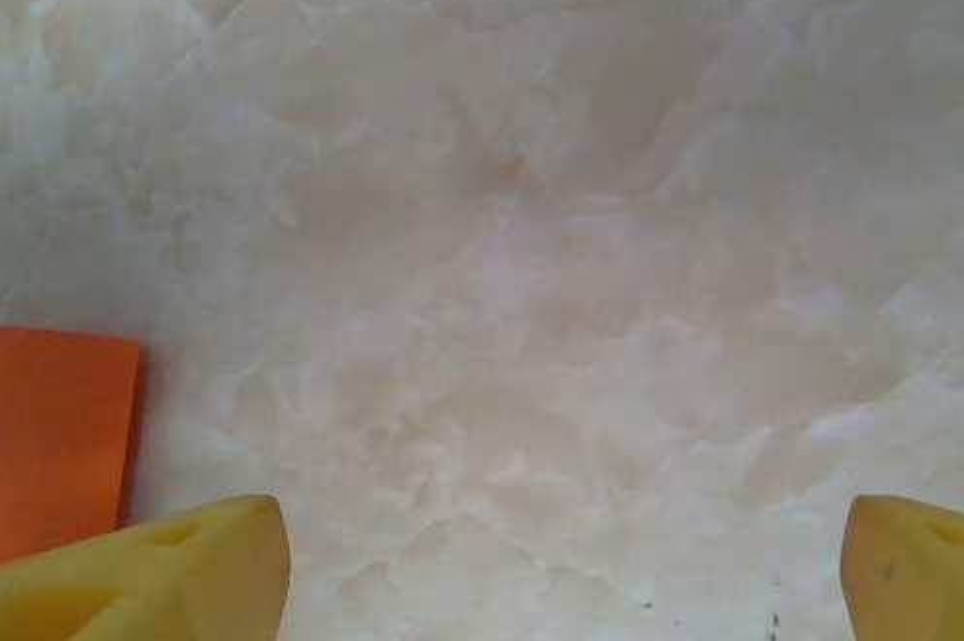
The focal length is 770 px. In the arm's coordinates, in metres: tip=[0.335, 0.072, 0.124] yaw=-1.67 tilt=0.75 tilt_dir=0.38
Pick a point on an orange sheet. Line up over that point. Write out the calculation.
Orange sheet: at (38, 430)
Going straight down, the gripper lands at: (738, 463)
Gap right in the picture ~ -0.246 m
Gap up in the picture ~ 0.006 m
Picture right, in the arm's axes = (cos(yaw), sin(yaw)) = (cos(-1.67), sin(-1.67)) = (-0.099, -0.995)
Picture up, in the arm's axes = (-sin(yaw), cos(yaw)) = (0.995, -0.099)
Move = gap right * picture right + gap up * picture up = -0.246 * (-0.099, -0.995) + 0.006 * (0.995, -0.099) = (0.030, 0.244) m
Target = tip + move = (0.335, 0.072) + (0.030, 0.244) = (0.365, 0.316) m
Distance to move = sqrt(0.030**2 + 0.244**2) = 0.246 m
Lined up before the move (within 0.02 m)? 0.246 >= 0.02, so no
